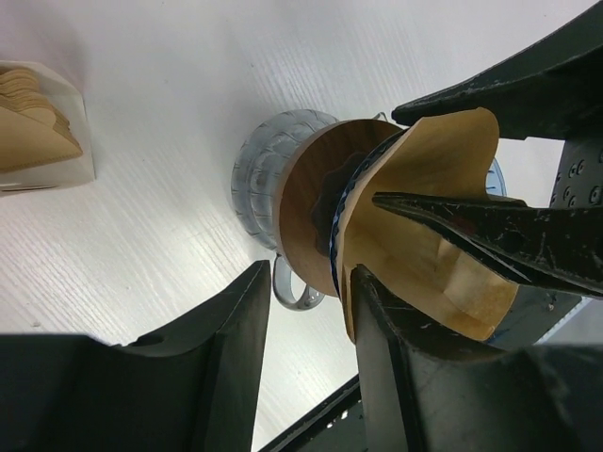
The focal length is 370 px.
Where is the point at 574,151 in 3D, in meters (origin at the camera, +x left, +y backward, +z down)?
(-0.114, -0.155, -0.032)

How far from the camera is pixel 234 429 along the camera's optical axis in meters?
0.08

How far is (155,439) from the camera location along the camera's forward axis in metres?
0.05

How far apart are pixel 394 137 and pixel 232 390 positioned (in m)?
0.12

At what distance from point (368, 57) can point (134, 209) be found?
21.3cm

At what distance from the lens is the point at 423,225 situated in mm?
176

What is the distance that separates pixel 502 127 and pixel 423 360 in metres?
0.14

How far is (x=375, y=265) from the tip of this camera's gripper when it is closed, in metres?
0.04

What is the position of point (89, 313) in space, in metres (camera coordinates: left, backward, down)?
(0.154, -0.259, 0.061)

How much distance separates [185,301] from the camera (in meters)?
0.28

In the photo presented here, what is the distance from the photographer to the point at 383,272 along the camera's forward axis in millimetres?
173

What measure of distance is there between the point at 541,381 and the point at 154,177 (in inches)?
10.21

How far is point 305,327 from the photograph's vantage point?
0.33 m

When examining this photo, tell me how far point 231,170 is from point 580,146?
0.21 m

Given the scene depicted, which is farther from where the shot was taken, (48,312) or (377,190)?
(48,312)

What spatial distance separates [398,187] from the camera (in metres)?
0.17

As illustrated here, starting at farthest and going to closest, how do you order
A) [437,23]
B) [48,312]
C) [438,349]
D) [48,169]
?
[437,23]
[48,312]
[48,169]
[438,349]

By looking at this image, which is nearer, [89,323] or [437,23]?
[89,323]

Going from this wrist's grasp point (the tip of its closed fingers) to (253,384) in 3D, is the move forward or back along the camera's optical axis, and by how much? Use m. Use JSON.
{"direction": "back", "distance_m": 0.039}

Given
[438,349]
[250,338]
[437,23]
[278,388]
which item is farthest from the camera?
[278,388]

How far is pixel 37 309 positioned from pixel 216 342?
23.9 centimetres

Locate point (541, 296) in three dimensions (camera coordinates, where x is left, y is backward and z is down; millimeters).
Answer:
(-291, -451, 86)

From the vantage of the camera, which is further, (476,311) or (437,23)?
(437,23)

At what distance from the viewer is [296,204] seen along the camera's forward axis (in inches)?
7.28

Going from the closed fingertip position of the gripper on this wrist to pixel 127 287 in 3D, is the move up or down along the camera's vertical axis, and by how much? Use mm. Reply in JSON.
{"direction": "down", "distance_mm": 25}

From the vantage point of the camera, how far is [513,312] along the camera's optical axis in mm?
440

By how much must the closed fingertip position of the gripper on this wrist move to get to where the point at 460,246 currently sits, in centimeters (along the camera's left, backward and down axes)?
(-6.8, -1.5, -1.0)
